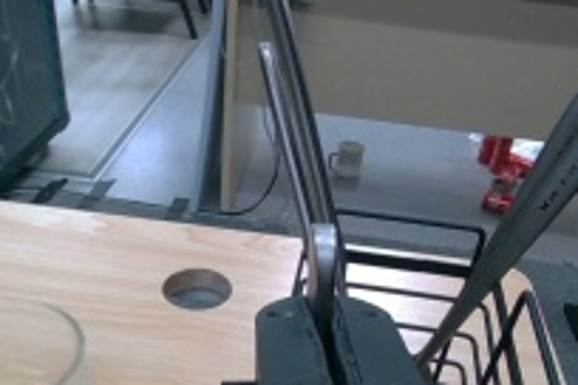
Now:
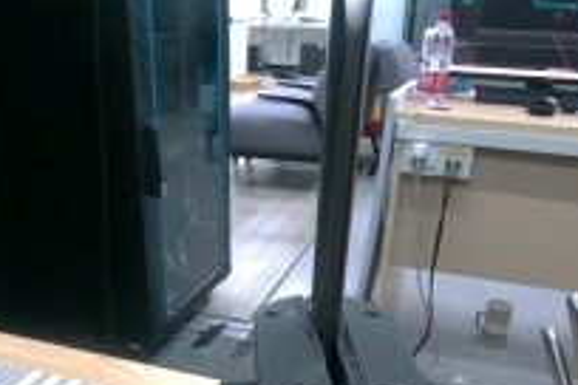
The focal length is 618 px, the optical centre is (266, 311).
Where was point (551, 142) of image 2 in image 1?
out of view
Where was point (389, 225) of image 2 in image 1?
[230, 56]
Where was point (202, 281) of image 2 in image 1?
[35, 132]
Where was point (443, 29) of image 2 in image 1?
out of view
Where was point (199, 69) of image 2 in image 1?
out of view
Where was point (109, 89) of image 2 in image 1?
out of view
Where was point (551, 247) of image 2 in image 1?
[394, 77]
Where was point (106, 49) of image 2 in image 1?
out of view
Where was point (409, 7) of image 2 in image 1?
out of view
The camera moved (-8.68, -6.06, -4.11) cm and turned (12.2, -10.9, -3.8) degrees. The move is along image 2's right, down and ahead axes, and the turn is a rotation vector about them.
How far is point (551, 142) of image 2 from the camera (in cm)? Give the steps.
In image 1: out of view, so can't triangulate
Depth ≈ 143.0 cm
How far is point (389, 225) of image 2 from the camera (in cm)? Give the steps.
In image 1: (230, 56)
Lens distortion: small
Without the rotation = (230, 56) rotated by (-12.2, 10.9, 3.8) degrees = (359, 200)
Disparity in x = 359 - 389 = -30 px
Pixels from centre = 359 - 266 = 93 px
Depth = (focal length · move right - pixels from centre · move ahead) / disparity = (618 · (-8.68) - 93 · (-4.11)) / (-30) = (-5364.24 - (-382.23)) / (-30) = -4982.01 / (-30) = 166.1 cm
